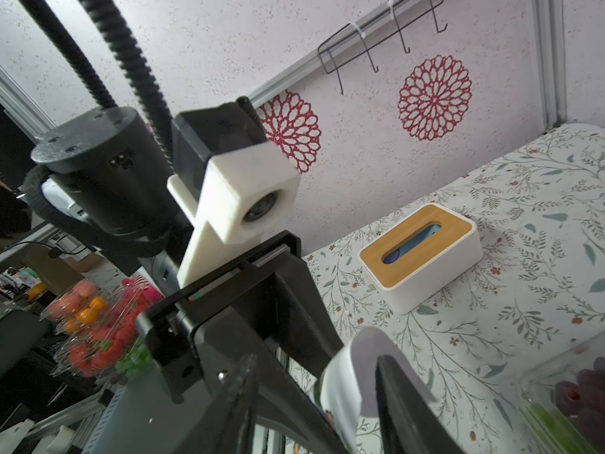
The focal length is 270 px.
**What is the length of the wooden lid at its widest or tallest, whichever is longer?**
0.173 meters

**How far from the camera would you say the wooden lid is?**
0.432 meters

